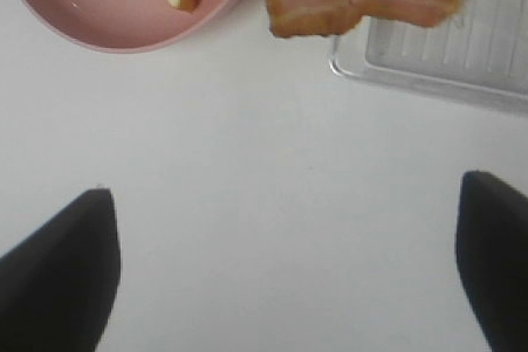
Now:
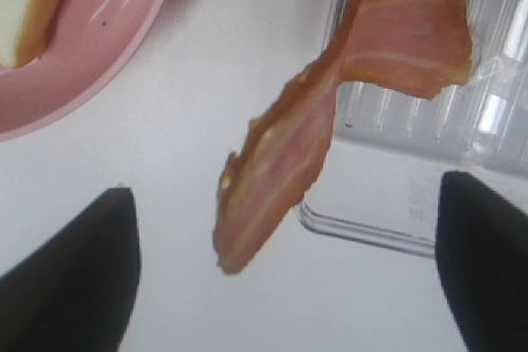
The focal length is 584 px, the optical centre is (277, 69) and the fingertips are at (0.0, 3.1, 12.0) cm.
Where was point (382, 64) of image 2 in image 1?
[399, 4]
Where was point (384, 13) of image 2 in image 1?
out of view
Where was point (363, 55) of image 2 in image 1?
out of view
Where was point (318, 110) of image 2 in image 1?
out of view
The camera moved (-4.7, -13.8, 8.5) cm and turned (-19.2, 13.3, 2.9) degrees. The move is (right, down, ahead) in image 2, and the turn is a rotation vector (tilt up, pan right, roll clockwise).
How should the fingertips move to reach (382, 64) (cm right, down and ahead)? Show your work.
Match in image 1: (399, 4)
Lens distortion: small
Without the rotation = (399, 4) rotated by (19.2, -13.3, -2.9) degrees = (257, -210)
Parallax in y = -210 - 64 = -274 px
Pixels from centre = -210 - 69 = -279 px
Depth = (focal length * move down - pixels from centre * move ahead) / parallax = (584 * (-13.8) - (-279) * 8.5) / (-274) = (-8059.2 - (-2371.5)) / (-274) = -5687.7 / (-274) = 20.8 cm
Right of the camera = (x - centre x) * depth / focal length = (382 - 277) * 20.8 / 584 = 3.7 cm
Down from the camera = (y - centre y) * depth / focal length = (64 - 69) * 20.8 / 584 = -0.2 cm
From the fingertips = (right, down, depth) - fingertips = (3.7, -0.2, 20.8) - (0.0, 3.1, 12.0) = (3.7, -3.3, 8.8) cm
Between the fingers? no
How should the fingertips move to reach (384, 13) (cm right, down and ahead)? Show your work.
Match in image 1: out of view, so can't triangulate
Depth ~ 19.1 cm
Right of the camera = (x - centre x) * depth / focal length = (384 - 277) * 19.1 / 584 = 3.5 cm
Down from the camera = (y - centre y) * depth / focal length = (13 - 69) * 19.1 / 584 = -1.8 cm
From the fingertips = (right, down, depth) - fingertips = (3.5, -1.8, 19.1) - (0.0, 3.1, 12.0) = (3.5, -4.9, 7.1) cm
Between the fingers? no
